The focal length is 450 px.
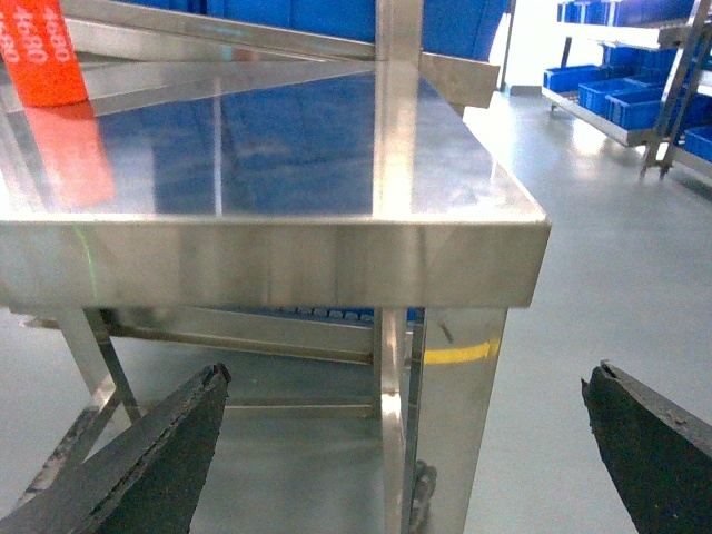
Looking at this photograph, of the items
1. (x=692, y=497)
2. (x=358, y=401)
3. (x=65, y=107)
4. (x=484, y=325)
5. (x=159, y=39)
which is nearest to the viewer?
(x=692, y=497)

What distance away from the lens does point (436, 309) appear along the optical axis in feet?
0.662

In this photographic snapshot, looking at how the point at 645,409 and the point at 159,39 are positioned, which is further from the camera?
the point at 159,39

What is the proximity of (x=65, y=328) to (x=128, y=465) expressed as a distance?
3.265ft

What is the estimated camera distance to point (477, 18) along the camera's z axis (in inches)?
26.79

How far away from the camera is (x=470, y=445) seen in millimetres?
245

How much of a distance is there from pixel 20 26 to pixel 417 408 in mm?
388

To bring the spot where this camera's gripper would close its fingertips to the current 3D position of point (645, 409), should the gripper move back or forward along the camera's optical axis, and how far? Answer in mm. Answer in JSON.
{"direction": "back", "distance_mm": 21}

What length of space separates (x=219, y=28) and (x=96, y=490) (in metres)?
0.743

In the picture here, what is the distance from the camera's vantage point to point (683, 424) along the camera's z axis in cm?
7.6

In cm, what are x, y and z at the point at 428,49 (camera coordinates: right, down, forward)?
(10.4, -36.1, 70.2)

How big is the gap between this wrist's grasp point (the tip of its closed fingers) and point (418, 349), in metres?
0.123

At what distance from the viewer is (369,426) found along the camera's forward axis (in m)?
1.072

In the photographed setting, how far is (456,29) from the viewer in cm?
69.1

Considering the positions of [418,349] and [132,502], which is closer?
[132,502]

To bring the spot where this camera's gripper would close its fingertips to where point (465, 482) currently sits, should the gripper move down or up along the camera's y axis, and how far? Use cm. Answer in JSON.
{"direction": "down", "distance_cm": 9.9}

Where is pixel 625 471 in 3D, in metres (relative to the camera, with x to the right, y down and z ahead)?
(0.051, 0.038, 0.087)

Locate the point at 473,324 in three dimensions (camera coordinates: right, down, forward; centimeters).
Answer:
(5.1, 2.2, 20.8)

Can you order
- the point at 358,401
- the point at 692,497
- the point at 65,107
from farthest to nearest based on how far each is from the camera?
the point at 358,401 > the point at 65,107 > the point at 692,497

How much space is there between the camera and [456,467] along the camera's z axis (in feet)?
0.829

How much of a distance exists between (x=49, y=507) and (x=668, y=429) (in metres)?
0.097

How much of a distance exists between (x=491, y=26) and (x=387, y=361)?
0.600m

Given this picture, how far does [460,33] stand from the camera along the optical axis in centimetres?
69.3

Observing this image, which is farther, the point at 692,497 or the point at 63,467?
the point at 63,467

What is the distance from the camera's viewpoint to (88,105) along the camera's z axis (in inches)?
14.29

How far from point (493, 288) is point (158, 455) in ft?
0.478

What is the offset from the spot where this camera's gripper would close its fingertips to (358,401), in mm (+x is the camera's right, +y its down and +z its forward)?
(-20, 267, 940)
